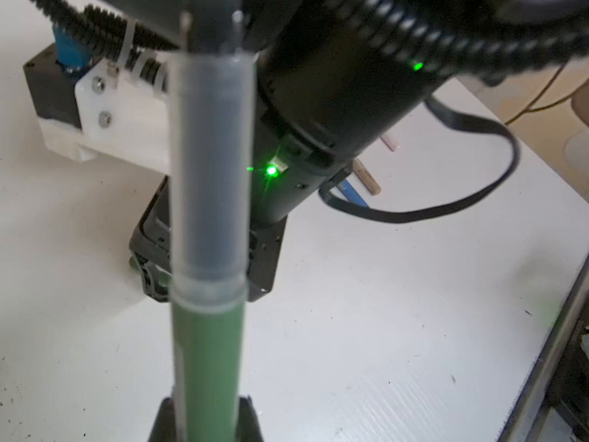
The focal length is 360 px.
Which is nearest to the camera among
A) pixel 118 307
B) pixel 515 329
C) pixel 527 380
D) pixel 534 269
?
pixel 118 307

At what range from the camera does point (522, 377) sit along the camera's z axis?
1.297ft

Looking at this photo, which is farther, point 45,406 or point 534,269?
point 534,269

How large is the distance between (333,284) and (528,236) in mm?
305

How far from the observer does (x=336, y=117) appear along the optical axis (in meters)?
0.13

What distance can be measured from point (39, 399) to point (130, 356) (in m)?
0.06

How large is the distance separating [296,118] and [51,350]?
20.1 cm

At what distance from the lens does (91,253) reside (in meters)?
0.24

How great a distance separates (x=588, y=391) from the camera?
40.9 centimetres

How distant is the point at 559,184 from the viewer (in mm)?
629

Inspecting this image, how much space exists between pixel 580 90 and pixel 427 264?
42.7 cm

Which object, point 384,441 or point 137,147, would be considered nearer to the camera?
point 137,147

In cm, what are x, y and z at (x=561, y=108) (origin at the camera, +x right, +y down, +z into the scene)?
(39.2, -16.3, 66.7)

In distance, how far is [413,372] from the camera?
1.099 feet

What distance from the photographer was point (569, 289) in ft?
1.65

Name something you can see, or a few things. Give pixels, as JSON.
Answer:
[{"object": "green pen", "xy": [207, 339]}]

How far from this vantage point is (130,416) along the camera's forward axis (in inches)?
8.23

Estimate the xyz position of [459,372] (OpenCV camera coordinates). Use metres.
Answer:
(0.135, 0.123, 0.360)
